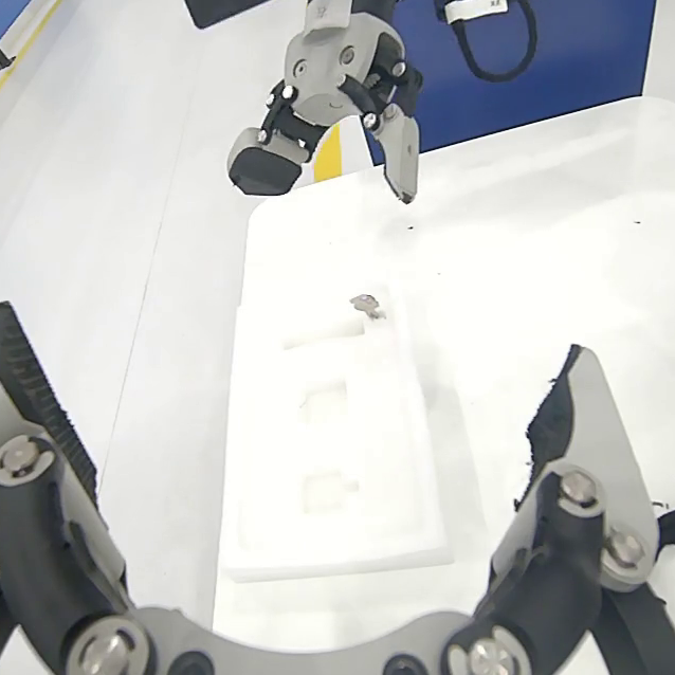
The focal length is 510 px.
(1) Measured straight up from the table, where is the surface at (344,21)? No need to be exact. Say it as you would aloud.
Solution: Thirty-four centimetres.
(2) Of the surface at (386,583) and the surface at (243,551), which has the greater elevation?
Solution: The surface at (243,551).
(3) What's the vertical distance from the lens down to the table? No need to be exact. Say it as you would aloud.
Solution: Forty-seven centimetres.
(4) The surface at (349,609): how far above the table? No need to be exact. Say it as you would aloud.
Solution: Zero centimetres.
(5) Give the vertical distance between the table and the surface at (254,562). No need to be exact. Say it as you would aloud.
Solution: Four centimetres.
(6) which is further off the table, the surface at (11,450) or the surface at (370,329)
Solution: The surface at (11,450).
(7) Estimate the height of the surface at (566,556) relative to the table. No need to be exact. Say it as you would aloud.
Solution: Thirty-eight centimetres.
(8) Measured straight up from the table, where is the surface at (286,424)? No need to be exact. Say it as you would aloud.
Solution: Three centimetres.
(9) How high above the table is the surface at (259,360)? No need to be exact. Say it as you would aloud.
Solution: Three centimetres.
